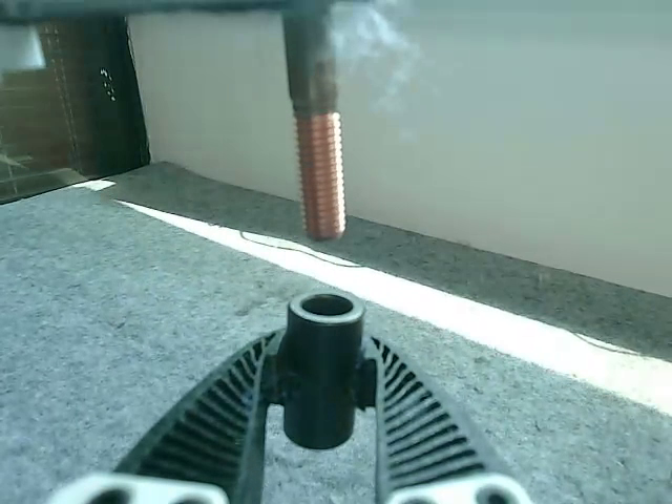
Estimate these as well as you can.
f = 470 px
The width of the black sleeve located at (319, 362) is 2.0 cm.
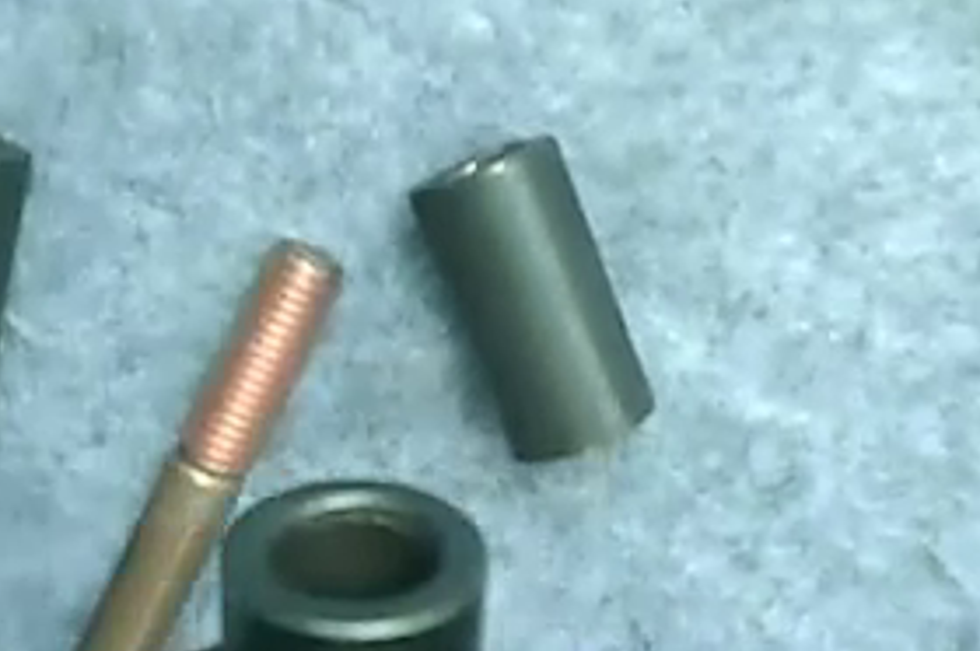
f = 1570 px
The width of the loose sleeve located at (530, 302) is 1.7 cm.
